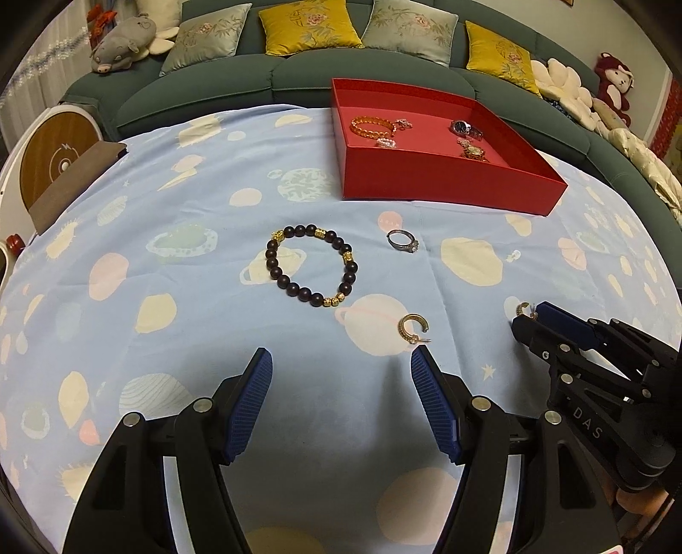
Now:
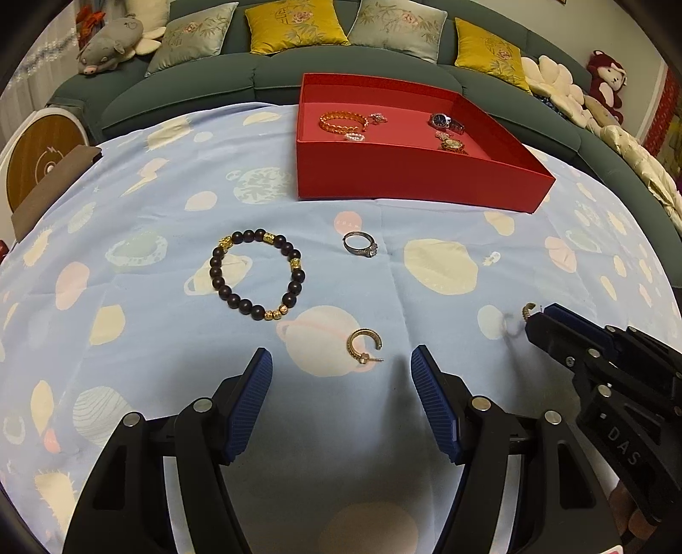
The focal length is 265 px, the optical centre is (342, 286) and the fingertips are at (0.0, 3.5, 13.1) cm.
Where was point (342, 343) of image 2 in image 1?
[394, 326]
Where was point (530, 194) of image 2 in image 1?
[545, 199]
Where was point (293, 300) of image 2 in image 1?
[349, 289]
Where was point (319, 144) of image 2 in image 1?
[361, 149]
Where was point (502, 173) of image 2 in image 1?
[519, 179]
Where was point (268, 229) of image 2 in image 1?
[319, 225]
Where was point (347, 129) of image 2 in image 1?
[378, 134]
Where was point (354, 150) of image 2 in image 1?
[391, 156]
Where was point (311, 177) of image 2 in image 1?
[355, 180]
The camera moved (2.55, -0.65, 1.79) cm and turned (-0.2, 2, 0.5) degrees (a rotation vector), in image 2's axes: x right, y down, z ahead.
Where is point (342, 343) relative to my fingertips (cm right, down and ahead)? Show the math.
In image 1: (394, 326)
Lens distortion: small
Without the rotation = (394, 326) rotated by (0.2, -2, -0.5) degrees = (385, 324)
Disparity in x = 385 − 342 = 43 px
Pixels from centre = 385 − 342 = 43 px
Depth = (focal length × move right − pixels from centre × move ahead) ÷ disparity = (265 × 2.55 − 43 × 1.79) ÷ 43 = (675.75 − 76.97) ÷ 43 = 598.78 ÷ 43 = 13.9 cm
Right of the camera = (x − centre x) × depth ÷ focal length = (342 − 342) × 13.9 ÷ 265 = 0.0 cm
Down from the camera = (y − centre y) × depth ÷ focal length = (343 − 286) × 13.9 ÷ 265 = 3.0 cm
From the fingertips = (right, down, depth) − fingertips = (0.0, 3.0, 13.9) − (0.0, 3.5, 13.1) = (0.0, -0.5, 0.8) cm
Is that point where the fingertips would close? maybe
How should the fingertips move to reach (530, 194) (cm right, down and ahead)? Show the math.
In image 1: (545, 199)
Lens distortion: too large to triangulate
Depth ≈ 19.5 cm
Right of the camera ≈ 18.1 cm
Down from the camera ≈ -8.8 cm
From the fingertips = (right, down, depth) − fingertips = (18.1, -8.8, 19.5) − (0.0, 3.5, 13.1) = (18.1, -12.3, 6.4) cm
Is that point where the fingertips would close? no
